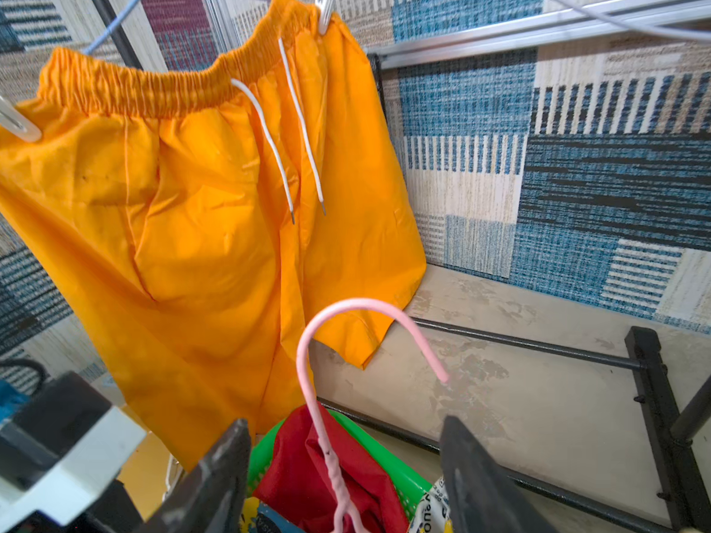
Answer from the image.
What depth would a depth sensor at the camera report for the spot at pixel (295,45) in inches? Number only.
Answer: 13.7
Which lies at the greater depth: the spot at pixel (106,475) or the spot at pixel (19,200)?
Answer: spot at pixel (19,200)
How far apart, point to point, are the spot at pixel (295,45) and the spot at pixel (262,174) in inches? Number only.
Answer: 5.6
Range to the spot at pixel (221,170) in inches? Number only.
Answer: 12.3
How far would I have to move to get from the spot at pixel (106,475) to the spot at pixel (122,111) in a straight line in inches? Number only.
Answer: 10.4
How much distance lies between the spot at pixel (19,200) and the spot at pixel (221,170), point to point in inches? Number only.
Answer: 6.2
